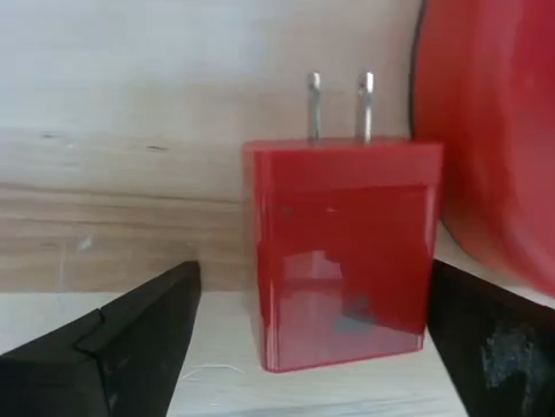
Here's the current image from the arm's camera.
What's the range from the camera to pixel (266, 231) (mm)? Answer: Maybe 82 mm.
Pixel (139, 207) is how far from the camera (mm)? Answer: Roughly 99 mm from the viewpoint.
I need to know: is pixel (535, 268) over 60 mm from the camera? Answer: Yes
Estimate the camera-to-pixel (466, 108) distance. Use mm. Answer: Depth: 89 mm.
